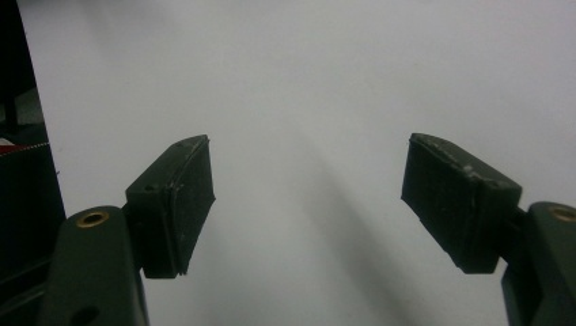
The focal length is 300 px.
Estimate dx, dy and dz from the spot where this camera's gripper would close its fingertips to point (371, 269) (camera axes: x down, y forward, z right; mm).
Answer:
(42, 22, 30)

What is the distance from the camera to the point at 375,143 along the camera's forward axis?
6.53 inches

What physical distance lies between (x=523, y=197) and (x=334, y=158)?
3.58 inches

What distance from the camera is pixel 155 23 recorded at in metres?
0.27

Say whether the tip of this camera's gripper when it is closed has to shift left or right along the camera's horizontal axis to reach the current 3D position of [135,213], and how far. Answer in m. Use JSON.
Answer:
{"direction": "left", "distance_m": 0.045}

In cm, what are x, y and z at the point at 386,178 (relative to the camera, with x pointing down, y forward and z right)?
(0.8, 15.5, 5.2)

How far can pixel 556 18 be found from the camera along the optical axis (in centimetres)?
18.6

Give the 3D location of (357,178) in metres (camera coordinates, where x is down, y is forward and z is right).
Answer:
(0.009, 0.158, 0.038)

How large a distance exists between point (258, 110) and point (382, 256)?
115 mm

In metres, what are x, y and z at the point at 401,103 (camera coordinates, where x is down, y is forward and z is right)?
(-0.035, 0.176, 0.068)

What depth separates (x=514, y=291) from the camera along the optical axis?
0.214ft

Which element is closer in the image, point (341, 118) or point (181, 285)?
point (181, 285)

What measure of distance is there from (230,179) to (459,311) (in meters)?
0.13

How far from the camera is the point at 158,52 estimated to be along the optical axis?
24.4 cm

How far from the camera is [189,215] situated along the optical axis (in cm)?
8.3

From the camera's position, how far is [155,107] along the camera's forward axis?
0.699ft

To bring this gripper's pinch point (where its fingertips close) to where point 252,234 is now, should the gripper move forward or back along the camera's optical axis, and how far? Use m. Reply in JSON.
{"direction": "forward", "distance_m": 0.041}

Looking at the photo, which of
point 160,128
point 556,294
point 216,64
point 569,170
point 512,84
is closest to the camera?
point 556,294

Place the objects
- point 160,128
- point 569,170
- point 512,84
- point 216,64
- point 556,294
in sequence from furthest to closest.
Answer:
point 216,64, point 160,128, point 512,84, point 569,170, point 556,294

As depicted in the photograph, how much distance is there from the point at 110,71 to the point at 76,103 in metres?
0.04

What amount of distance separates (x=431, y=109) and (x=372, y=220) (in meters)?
0.08

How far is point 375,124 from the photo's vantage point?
0.17 meters

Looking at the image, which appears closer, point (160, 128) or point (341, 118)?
point (341, 118)

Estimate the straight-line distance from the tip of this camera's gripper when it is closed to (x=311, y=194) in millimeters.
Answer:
47

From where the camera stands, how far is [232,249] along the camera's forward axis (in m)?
0.15

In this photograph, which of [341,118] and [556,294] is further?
[341,118]

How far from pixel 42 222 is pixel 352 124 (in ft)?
0.66
